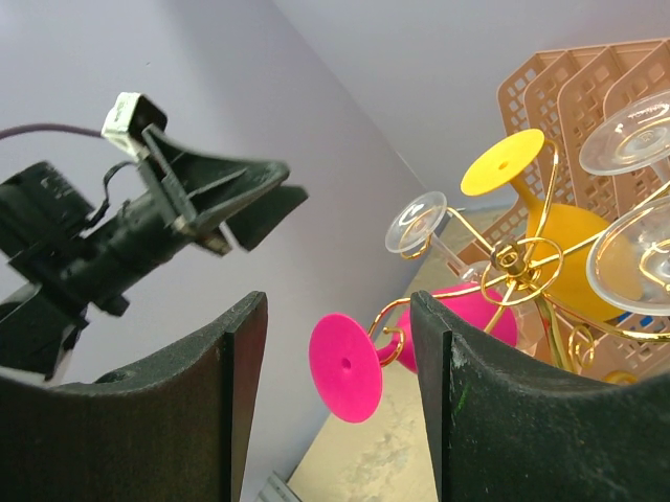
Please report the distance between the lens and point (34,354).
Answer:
It's roughly 32.9 centimeters from the lens.
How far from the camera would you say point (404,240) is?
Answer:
Maybe 35.8 centimeters.
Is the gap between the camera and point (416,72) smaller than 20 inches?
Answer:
nope
